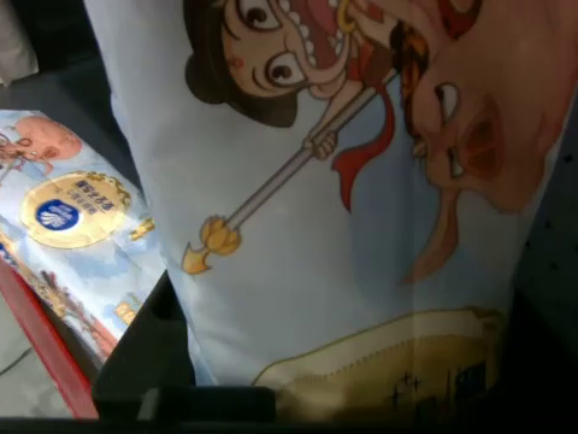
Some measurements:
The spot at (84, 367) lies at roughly 274 mm from the camera.
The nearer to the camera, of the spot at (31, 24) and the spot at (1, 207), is the spot at (1, 207).
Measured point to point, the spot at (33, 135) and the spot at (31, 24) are 273 mm apart.
